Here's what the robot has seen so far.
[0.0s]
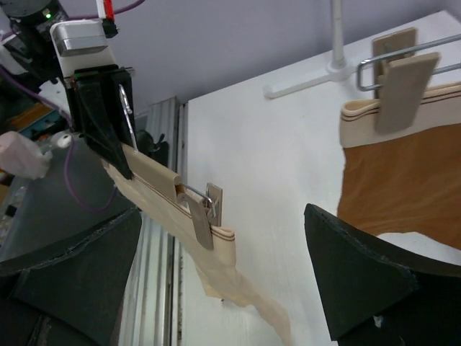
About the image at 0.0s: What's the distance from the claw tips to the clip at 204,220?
roughly 8.6cm
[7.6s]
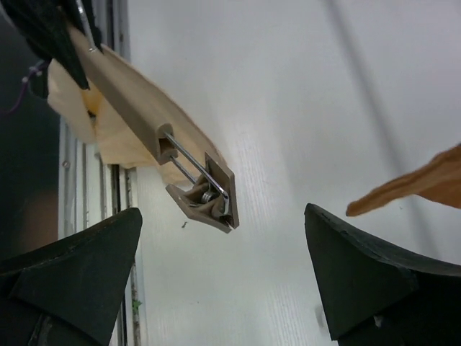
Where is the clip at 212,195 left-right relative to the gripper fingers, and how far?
0.4cm left
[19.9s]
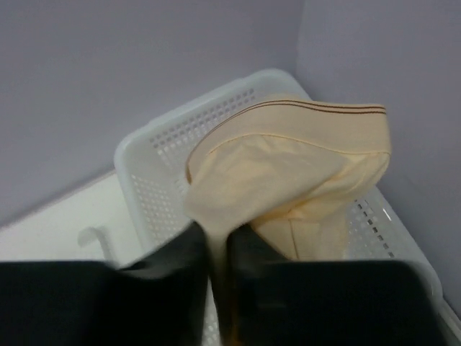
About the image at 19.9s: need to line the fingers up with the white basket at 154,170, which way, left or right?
left
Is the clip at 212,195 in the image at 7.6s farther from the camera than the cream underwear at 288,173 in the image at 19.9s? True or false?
true
